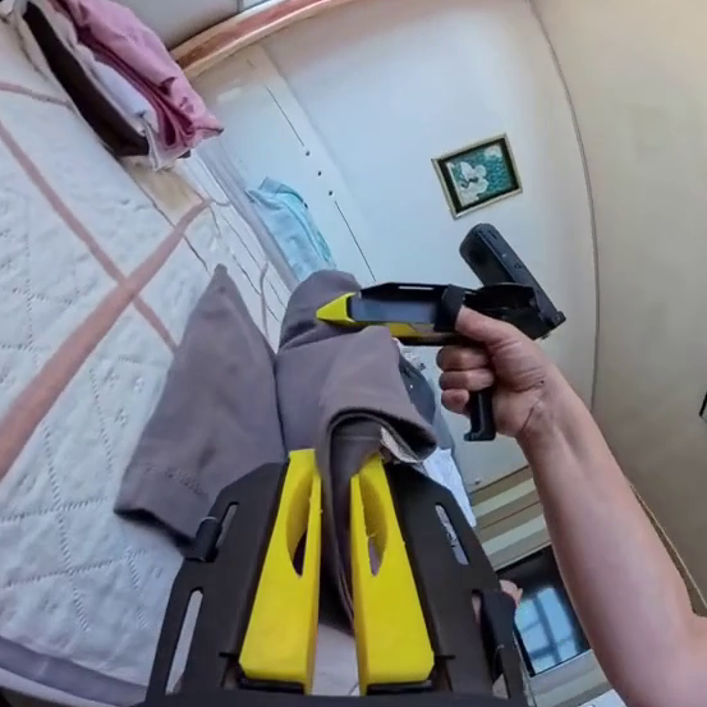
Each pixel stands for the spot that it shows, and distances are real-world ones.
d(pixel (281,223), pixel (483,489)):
3.92 m
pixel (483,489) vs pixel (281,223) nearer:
pixel (281,223)
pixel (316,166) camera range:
2.17 m
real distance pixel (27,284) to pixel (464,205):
2.79 m
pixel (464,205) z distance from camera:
2.55 m
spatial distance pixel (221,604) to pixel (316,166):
2.46 m
